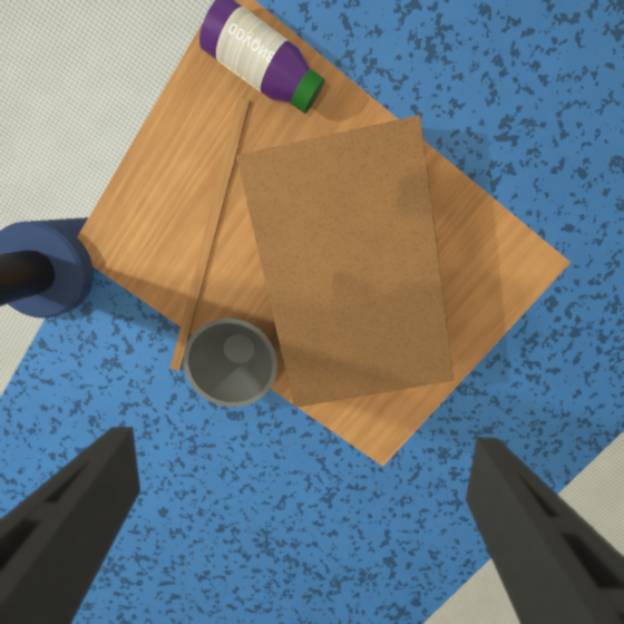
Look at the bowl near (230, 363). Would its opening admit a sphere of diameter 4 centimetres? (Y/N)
Y
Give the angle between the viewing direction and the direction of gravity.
15 deg
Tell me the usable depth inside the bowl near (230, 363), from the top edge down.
4 centimetres
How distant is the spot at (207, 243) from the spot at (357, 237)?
14 centimetres
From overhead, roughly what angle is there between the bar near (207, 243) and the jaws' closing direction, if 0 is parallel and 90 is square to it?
74 deg
